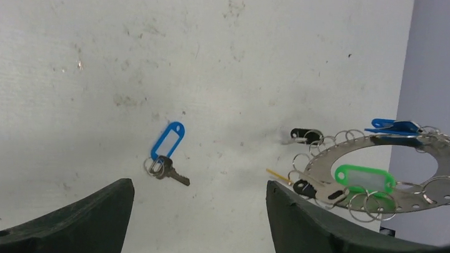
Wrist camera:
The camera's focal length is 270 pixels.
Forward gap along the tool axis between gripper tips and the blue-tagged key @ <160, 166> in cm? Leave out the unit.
8.5

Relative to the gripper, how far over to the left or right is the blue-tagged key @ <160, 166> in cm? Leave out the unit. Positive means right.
-4.5

